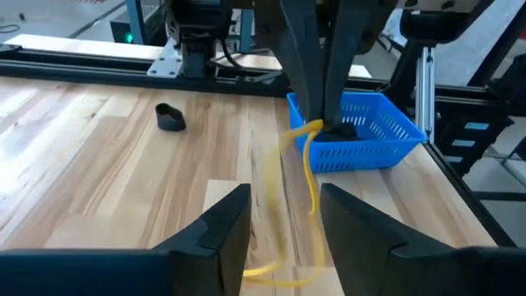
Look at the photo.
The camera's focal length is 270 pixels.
Distance from the claw tips to the blue basket at (380, 151) is estimated at twenty-five centimetres.
